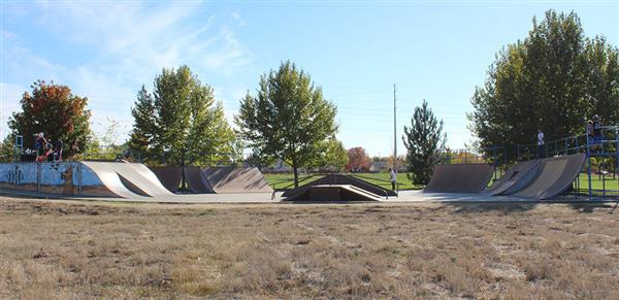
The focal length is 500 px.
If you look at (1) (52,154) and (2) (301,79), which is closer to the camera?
(1) (52,154)

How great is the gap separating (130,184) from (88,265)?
1699 cm

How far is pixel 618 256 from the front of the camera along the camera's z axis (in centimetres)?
786

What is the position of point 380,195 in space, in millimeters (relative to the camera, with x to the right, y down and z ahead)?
(3435, 2206, 24500)

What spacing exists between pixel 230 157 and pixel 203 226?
2424 cm

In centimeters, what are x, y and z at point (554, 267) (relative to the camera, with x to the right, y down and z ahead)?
(331, 159, 682)

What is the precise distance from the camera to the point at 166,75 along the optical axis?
1377 inches

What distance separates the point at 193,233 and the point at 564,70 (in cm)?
2485

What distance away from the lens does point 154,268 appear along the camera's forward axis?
6879mm

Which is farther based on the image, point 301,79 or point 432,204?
point 301,79

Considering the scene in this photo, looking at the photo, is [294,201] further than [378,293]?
Yes

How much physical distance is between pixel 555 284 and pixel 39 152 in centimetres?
2488

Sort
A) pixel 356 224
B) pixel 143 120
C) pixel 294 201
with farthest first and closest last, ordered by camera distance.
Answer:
pixel 143 120 > pixel 294 201 > pixel 356 224

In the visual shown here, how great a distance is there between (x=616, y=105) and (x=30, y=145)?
1387 inches

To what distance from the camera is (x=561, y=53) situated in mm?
28062

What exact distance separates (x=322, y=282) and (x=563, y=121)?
84.9 feet

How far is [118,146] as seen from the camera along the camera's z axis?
132ft

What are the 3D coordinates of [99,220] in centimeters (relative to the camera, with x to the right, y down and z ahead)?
(-565, 189, 1355)

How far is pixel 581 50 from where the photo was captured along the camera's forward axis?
2798cm

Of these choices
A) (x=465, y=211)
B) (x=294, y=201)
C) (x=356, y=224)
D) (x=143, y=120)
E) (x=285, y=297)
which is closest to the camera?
(x=285, y=297)

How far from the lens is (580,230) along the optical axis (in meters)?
11.1

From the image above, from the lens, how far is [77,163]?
22.3 m

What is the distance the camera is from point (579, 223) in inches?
494
